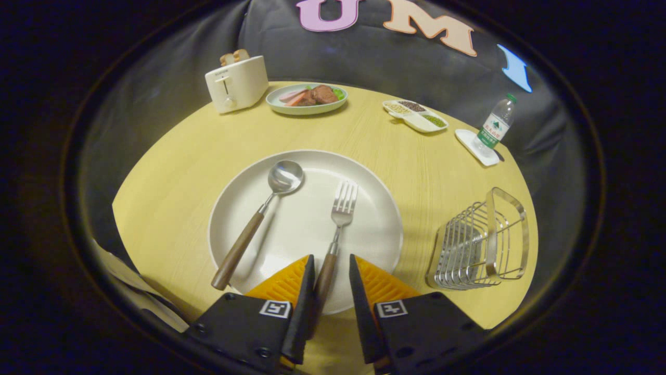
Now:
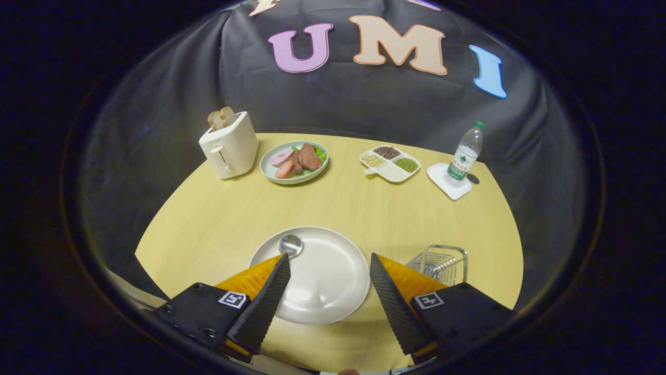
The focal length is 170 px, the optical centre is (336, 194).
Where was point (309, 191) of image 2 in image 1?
[320, 124]
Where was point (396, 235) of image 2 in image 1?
[427, 185]
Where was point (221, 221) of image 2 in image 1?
[206, 153]
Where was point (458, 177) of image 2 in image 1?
[489, 144]
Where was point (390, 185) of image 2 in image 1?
[417, 134]
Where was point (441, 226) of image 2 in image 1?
[473, 187]
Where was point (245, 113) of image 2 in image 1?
[260, 57]
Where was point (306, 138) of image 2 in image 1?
[322, 83]
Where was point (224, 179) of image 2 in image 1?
[223, 114]
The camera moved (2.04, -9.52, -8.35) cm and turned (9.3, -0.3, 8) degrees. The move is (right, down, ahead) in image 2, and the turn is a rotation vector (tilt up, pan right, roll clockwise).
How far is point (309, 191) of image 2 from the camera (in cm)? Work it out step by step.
In image 1: (320, 124)
Lens distortion: too large to triangulate
Estimated depth ≈ 43.2 cm
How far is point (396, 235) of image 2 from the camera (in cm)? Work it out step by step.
In image 1: (427, 185)
Lens distortion: too large to triangulate
Estimated depth ≈ 32.9 cm
